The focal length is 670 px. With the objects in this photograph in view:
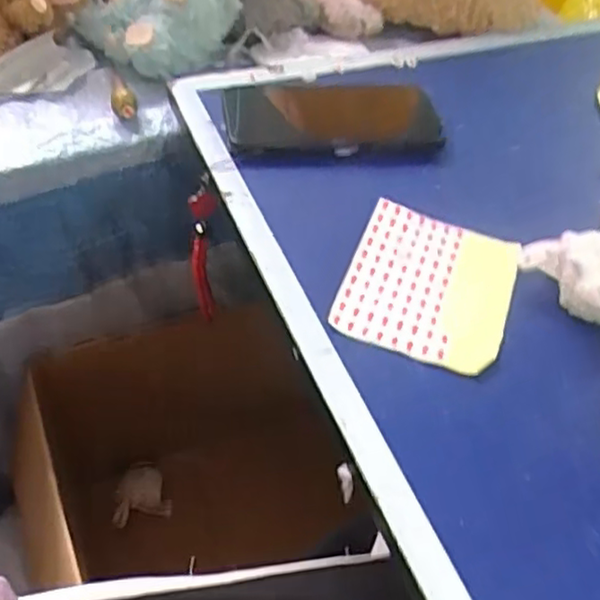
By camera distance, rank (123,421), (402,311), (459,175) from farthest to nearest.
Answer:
1. (123,421)
2. (459,175)
3. (402,311)

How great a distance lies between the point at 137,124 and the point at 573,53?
1.282 feet

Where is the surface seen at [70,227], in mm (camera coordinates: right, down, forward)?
(-194, -61, 559)

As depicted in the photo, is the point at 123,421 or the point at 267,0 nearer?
the point at 267,0

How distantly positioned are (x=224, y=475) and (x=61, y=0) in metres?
0.568

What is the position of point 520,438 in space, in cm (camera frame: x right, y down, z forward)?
(11.5, 7.2, 35.1)

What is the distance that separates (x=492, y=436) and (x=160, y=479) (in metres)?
0.590

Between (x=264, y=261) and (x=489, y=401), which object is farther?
(x=264, y=261)

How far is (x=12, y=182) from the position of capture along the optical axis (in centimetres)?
50.4

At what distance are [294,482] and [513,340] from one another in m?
0.514

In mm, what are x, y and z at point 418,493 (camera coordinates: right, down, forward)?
(59, 97, 332)

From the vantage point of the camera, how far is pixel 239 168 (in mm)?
478

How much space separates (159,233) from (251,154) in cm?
16.9

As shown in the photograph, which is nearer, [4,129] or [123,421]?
[4,129]

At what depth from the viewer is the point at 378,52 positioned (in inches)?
23.89

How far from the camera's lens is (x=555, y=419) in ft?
1.193

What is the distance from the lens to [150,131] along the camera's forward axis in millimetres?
547

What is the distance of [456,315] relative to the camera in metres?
0.411

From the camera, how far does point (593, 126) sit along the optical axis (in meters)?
0.566

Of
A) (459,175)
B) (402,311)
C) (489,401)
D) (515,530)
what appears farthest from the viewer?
(459,175)

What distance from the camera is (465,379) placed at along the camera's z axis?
1.246 feet

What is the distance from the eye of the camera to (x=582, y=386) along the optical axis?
383 millimetres

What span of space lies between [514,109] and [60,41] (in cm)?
40.5
